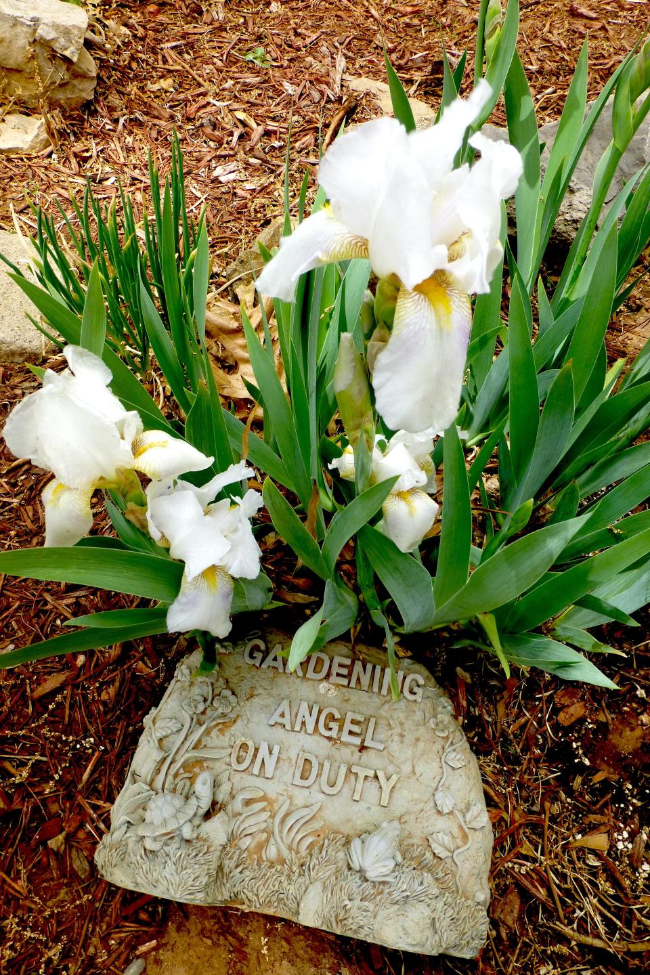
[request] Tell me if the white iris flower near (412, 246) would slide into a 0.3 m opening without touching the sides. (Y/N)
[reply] Y.
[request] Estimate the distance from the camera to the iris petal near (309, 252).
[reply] 0.385 m.
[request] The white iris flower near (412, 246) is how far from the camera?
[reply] 0.368 m.
